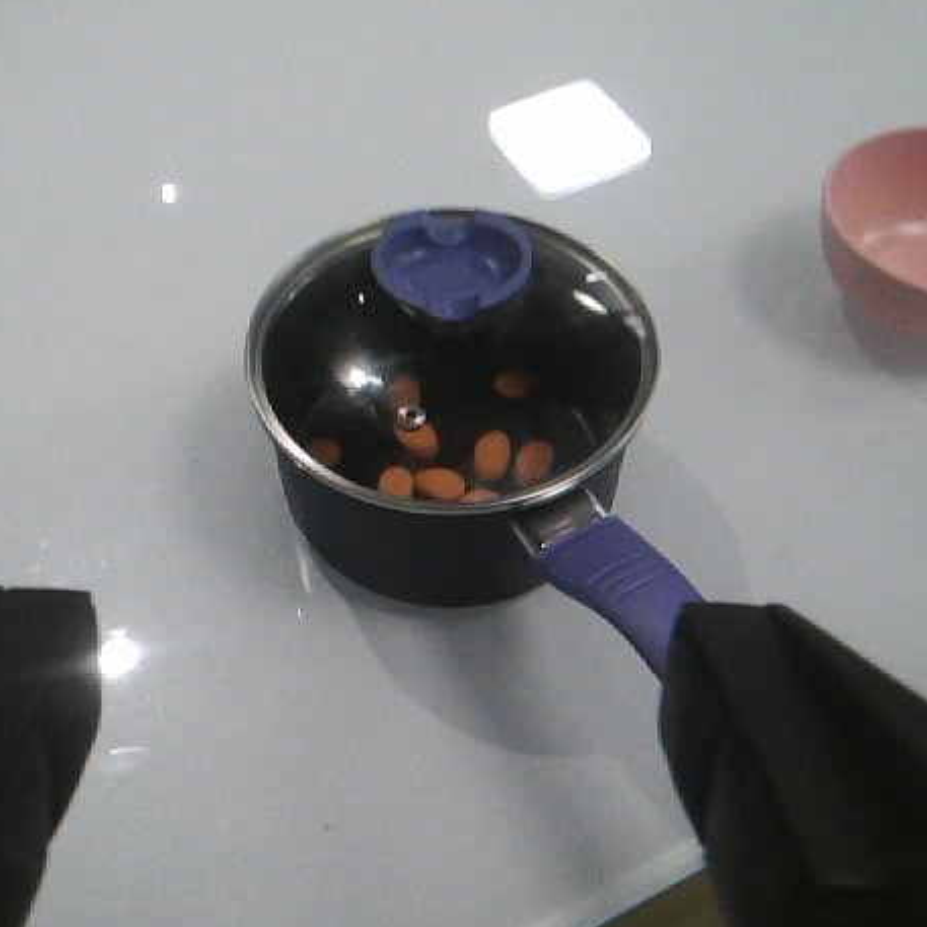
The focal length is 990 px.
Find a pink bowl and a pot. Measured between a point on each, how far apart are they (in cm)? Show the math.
Pink bowl: at (925, 203), depth ≈ 54.5 cm
Pot: at (451, 366), depth ≈ 47.1 cm
Difference in the image plane ≈ 27.8 cm
Depth difference = 54.5 − 47.1 = 7.4 cm
Distance = √(difference in the image plane² + depth difference²) = √(27.8² + 7.4²) = 28.8 cm
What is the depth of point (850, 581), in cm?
43.0
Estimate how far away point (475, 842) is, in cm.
37.5
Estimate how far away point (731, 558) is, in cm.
44.1
